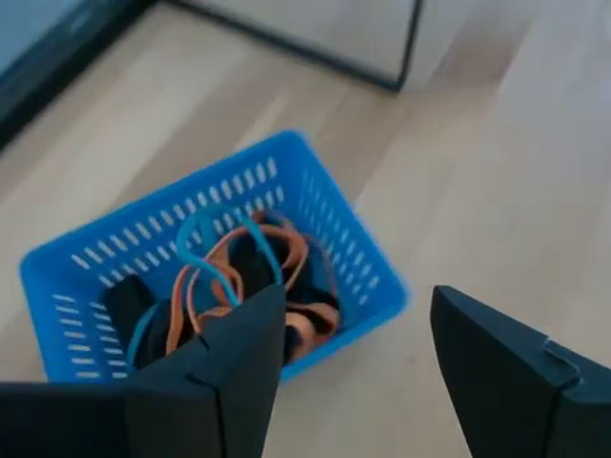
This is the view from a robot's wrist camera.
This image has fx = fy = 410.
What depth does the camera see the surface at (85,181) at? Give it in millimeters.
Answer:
About 287 millimeters.
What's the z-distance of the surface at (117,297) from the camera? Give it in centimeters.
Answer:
About 23.2 centimeters.
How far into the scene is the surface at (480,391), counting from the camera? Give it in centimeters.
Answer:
About 7.7 centimeters.
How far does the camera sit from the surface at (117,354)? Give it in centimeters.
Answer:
About 22.2 centimeters.
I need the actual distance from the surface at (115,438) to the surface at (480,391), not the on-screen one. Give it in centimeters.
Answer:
About 6.6 centimeters.
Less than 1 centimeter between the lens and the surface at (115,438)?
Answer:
No.
